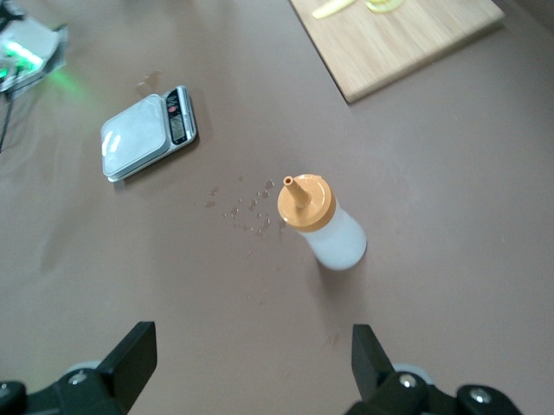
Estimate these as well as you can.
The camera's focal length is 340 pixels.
pixel of the kitchen scale = (147,134)
sauce bottle pixel = (321,226)
the spot at pixel (77,280) depth from viewpoint = 24.0 inches
the spot at pixel (112,162) camera distance = 25.0 inches
viewer distance to the wooden cutting board at (407,42) = 20.0 inches
